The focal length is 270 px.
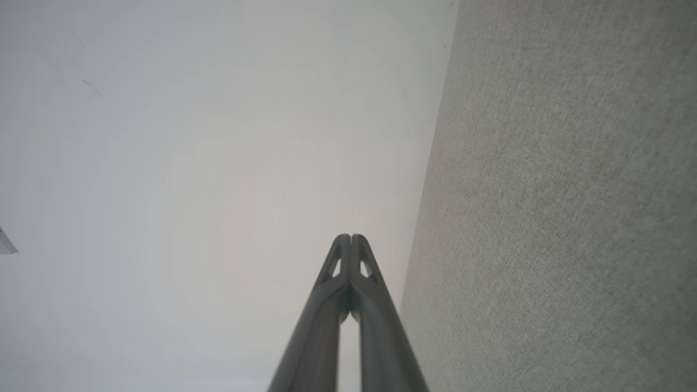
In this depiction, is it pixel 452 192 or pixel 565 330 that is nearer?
pixel 565 330

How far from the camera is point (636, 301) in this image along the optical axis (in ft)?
0.357

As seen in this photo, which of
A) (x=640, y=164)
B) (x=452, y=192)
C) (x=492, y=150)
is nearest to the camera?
(x=640, y=164)

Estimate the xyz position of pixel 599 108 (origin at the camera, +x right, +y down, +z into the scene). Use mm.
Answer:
(125, -44, 127)

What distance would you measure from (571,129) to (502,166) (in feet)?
0.205

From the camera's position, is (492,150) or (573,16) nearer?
(573,16)

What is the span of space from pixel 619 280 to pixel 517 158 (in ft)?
0.314

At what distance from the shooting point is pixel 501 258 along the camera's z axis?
0.203 meters

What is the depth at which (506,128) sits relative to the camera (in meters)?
0.200

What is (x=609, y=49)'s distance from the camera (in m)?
0.121

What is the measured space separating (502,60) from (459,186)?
0.123 metres

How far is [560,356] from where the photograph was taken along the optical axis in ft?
0.486

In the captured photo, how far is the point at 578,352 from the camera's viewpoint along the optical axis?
13.7 centimetres

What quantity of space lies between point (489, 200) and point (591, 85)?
108mm

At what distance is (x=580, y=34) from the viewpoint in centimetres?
13.7

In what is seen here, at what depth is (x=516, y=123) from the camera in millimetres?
189

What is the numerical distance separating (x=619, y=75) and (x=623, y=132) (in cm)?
2.6

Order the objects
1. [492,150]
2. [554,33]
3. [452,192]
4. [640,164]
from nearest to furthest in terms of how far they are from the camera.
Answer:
[640,164], [554,33], [492,150], [452,192]

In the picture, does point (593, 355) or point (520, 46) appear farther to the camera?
point (520, 46)

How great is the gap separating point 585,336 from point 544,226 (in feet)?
0.200

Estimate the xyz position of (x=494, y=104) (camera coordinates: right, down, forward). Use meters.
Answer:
(0.122, -0.077, 0.219)

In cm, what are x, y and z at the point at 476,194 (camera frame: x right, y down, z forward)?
(11.7, -0.2, 24.1)

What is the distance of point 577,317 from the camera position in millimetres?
138
